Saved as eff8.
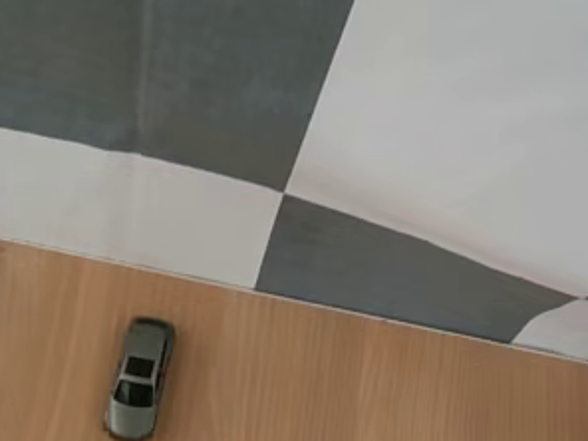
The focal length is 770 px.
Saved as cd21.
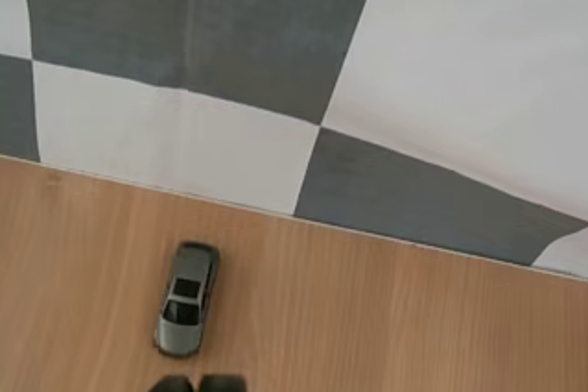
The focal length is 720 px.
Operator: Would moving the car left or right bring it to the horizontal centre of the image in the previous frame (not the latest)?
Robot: Right
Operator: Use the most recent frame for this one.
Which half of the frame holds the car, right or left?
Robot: Left
